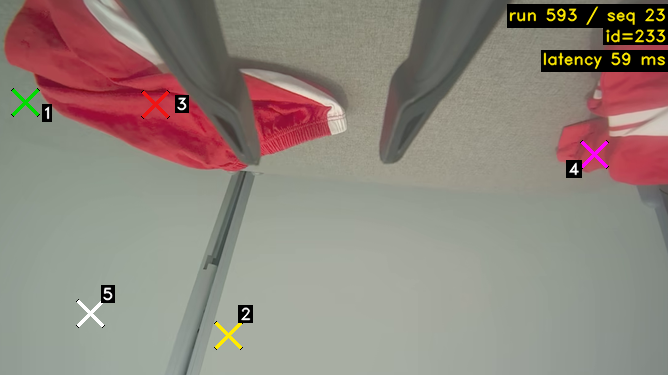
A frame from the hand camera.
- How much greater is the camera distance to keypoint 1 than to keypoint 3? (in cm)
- about 11.1 centimeters
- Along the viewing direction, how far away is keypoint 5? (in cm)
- about 65.8 centimeters
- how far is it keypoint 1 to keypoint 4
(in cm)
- about 69.2 centimeters
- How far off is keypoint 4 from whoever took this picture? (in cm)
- about 28.8 centimeters
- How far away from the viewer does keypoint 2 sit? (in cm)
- about 63.0 centimeters
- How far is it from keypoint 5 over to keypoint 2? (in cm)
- about 34.5 centimeters
